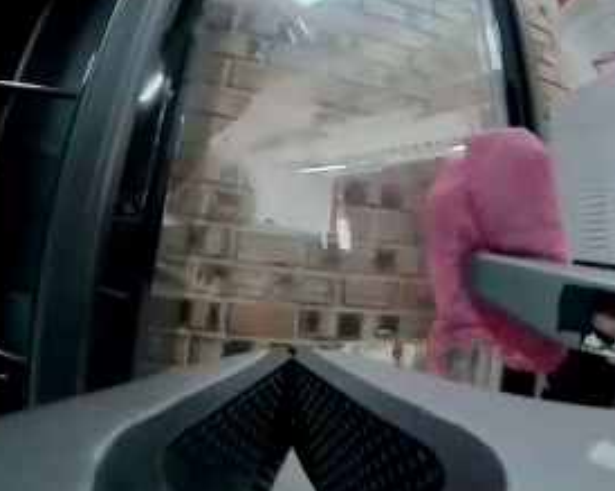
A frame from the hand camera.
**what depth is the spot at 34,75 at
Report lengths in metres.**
0.395 metres

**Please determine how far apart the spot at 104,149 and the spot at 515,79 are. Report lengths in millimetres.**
376 millimetres

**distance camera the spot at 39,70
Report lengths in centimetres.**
39.7 centimetres

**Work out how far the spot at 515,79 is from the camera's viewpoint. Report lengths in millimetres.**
298 millimetres

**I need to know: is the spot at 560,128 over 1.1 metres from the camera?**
nope

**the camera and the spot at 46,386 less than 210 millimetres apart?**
yep

